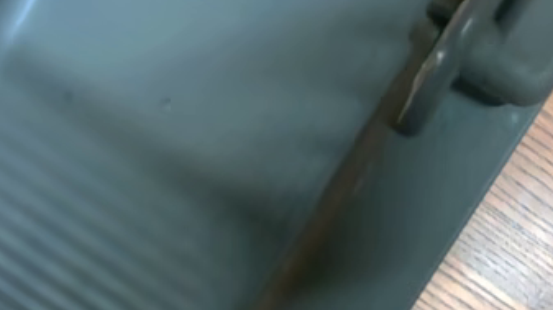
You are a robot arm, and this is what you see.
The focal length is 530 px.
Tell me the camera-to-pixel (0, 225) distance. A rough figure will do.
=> 35 cm
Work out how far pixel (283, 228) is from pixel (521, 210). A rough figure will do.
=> 15 cm
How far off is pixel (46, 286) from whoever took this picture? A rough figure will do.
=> 35 cm
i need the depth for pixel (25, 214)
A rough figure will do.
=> 35 cm
